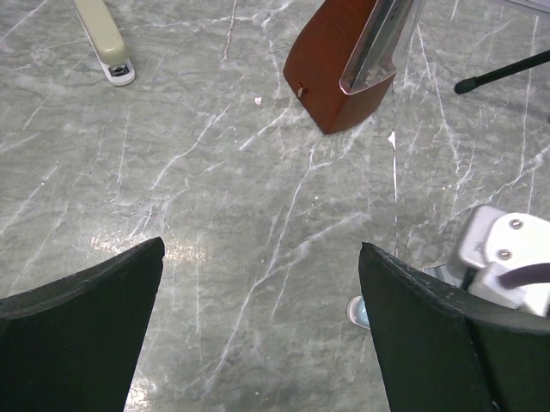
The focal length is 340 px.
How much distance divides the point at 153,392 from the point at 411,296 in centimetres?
29.1

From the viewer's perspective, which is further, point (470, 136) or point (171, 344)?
point (470, 136)

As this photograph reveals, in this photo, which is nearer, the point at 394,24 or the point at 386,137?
the point at 394,24

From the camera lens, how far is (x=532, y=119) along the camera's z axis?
19.44 inches

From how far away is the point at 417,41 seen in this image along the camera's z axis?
0.484 m

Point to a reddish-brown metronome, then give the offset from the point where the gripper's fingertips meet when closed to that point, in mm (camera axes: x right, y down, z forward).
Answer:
[339,77], offset (73, -151, 192)

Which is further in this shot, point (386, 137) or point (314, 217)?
point (386, 137)

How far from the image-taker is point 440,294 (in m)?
0.086

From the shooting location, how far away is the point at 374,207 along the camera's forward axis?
39.7cm

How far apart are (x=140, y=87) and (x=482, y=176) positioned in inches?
17.45

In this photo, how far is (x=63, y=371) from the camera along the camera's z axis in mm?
80

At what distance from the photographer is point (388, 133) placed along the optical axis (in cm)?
42.9

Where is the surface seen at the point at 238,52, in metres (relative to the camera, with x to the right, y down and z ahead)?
(-0.044, -0.191, 0.412)

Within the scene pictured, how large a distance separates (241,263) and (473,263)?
0.223 m

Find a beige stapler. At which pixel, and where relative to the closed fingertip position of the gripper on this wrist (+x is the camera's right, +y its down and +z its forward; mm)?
(106, 40), offset (-157, -181, 176)

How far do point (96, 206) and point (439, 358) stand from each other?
13.13 inches

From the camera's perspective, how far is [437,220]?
412mm

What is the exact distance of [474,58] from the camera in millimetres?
501

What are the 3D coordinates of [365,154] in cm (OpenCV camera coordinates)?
(11.3, -6.7, 41.4)
